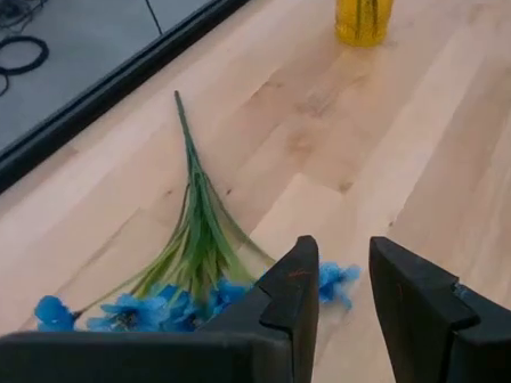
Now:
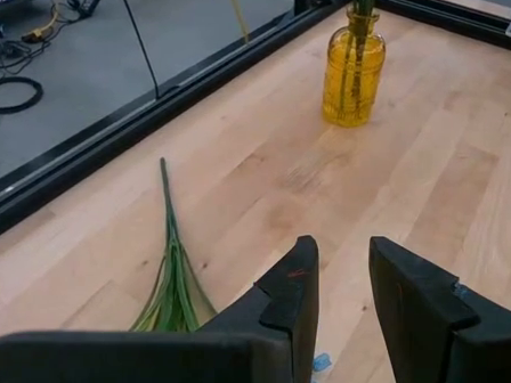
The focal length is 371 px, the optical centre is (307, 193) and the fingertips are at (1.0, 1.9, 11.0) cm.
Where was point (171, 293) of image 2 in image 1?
[199, 217]
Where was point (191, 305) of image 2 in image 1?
[219, 228]
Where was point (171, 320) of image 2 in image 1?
[200, 242]
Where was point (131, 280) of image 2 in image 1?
[159, 208]
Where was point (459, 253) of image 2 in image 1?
[486, 168]
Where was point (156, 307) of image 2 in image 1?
[185, 229]
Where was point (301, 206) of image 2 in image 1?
[321, 130]
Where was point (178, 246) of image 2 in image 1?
[201, 174]
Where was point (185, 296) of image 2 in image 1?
[213, 219]
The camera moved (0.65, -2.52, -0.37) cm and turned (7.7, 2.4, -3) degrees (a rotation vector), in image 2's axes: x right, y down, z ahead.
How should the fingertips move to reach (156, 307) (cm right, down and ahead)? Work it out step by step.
Match in image 1: (185, 229)
Lens distortion: small
With the camera's turn undone = (185, 229) rotated by (-7.7, -2.4, 3) degrees = (162, 274)
Shift in y = 274 − 307 = -33 px
Pixels from centre = 274 − 193 = 81 px
Depth = (focal length × move down − pixels from centre × move ahead) ÷ shift = (371 × (-2.52) − 81 × (-0.37)) ÷ (-33) = (-934.92 − (-29.97)) ÷ (-33) = -904.95 ÷ (-33) = 27.4 cm
Right of the camera = (x − centre x) × depth ÷ focal length = (156 − 307) × 27.4 ÷ 371 = -11.2 cm
Down from the camera = (y − centre y) × depth ÷ focal length = (307 − 193) × 27.4 ÷ 371 = 8.4 cm
From the fingertips = (right, down, depth) − fingertips = (-11.2, 8.4, 27.4) − (1.0, 1.9, 11.0) = (-12.2, 6.5, 16.4) cm
If I closed now, would that point be between the fingertips? no
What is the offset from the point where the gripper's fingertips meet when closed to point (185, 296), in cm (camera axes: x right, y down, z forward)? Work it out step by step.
Match in image 1: (213, 219)
Lens distortion: small
With the camera's turn undone = (213, 219) rotated by (-7.7, -2.4, 3) degrees = (192, 265)
Shift in y = 265 − 296 = -31 px
Pixels from centre = 265 − 193 = 72 px
Depth = (focal length × move down − pixels from centre × move ahead) ÷ shift = (371 × (-2.52) − 72 × (-0.37)) ÷ (-31) = (-934.92 − (-26.64)) ÷ (-31) = -908.28 ÷ (-31) = 29.3 cm
Right of the camera = (x − centre x) × depth ÷ focal length = (185 − 307) × 29.3 ÷ 371 = -9.6 cm
Down from the camera = (y − centre y) × depth ÷ focal length = (296 − 193) × 29.3 ÷ 371 = 8.1 cm
From the fingertips = (right, down, depth) − fingertips = (-9.6, 8.1, 29.3) − (1.0, 1.9, 11.0) = (-10.6, 6.2, 18.3) cm
If I closed now, would that point be between the fingertips? no
